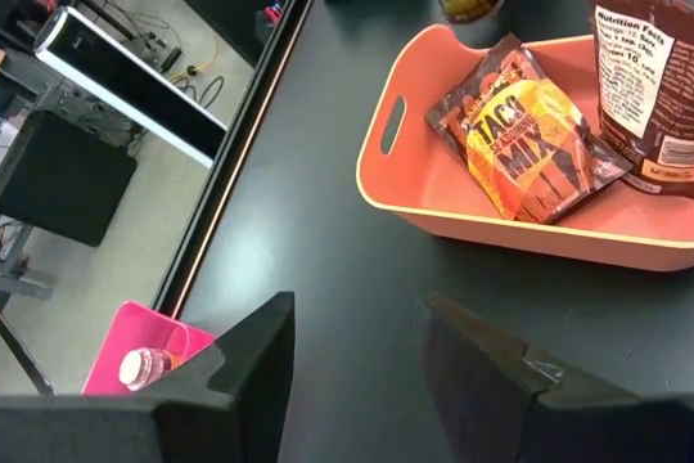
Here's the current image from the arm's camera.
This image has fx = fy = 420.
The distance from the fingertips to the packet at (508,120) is 228mm.
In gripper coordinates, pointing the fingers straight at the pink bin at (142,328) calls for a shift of 188mm to the left and 175mm down.
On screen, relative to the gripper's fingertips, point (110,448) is lower.
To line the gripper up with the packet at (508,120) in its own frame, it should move 117mm to the right and 33mm up.
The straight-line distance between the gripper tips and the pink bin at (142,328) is 368mm.
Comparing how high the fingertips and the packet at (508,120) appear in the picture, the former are lower.
